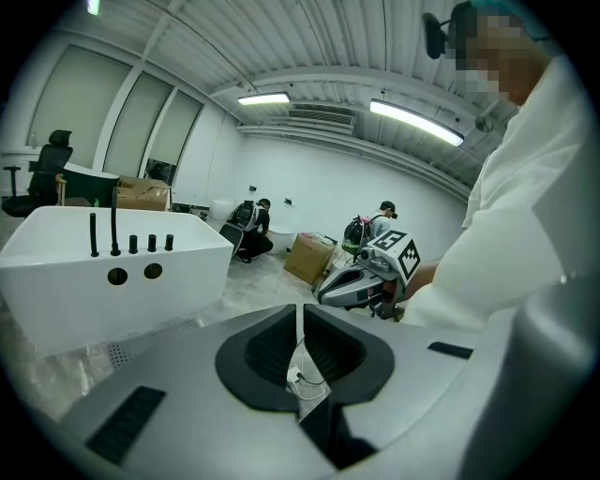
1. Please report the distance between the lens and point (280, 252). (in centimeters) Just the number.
287.5
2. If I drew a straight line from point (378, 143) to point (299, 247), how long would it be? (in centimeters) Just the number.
254.3
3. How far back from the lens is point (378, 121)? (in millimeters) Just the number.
1705
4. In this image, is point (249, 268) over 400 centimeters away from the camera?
no
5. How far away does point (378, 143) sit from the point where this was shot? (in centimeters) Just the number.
226.4
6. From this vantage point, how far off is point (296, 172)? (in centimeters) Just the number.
301.3
